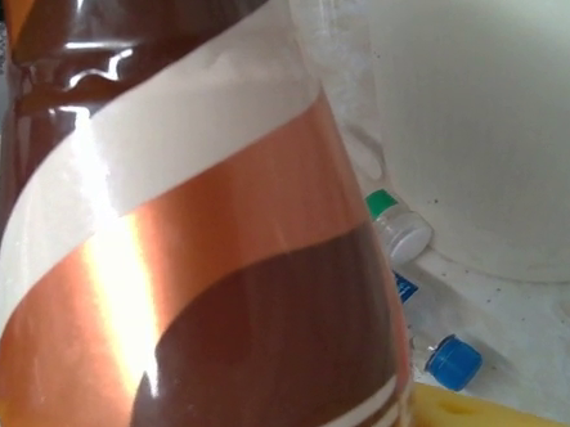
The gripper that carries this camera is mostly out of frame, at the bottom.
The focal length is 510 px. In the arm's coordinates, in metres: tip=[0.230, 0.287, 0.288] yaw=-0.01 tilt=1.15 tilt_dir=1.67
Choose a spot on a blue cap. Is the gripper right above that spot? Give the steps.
Blue cap: pixel (453, 362)
Going straight down, the gripper lands at: (231, 407)
Gap right in the picture ≈ 0.089 m
Gap up in the picture ≈ 0.098 m
Picture right, in the arm's axes = (cos(yaw), sin(yaw)) = (cos(-0.01), sin(-0.01)) = (1.000, -0.010)
Picture up, in the arm's axes = (-sin(yaw), cos(yaw)) = (0.010, 1.000)
Move = gap right × picture right + gap up × picture up = 0.089 × (1.000, -0.010) + 0.098 × (0.010, 1.000) = (0.090, 0.097) m
Goal = tip + move = (0.230, 0.287) + (0.090, 0.097) = (0.320, 0.384) m
Distance to move = √(0.090² + 0.097²) = 0.132 m
Lined up (within 0.02 m)? 0.132 ≥ 0.02, so no
